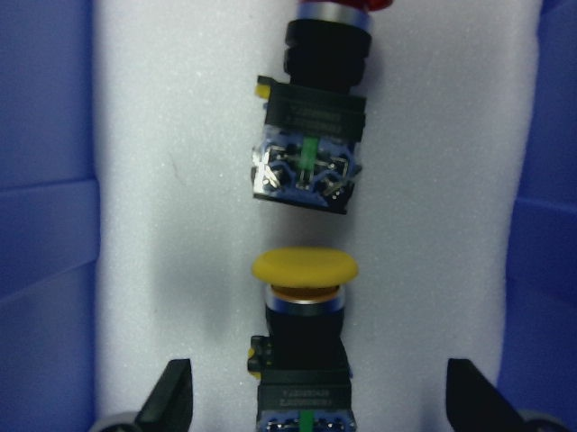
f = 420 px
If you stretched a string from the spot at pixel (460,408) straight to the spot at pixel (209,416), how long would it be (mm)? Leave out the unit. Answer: 106
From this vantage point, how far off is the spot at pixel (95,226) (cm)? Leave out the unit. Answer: 16.8
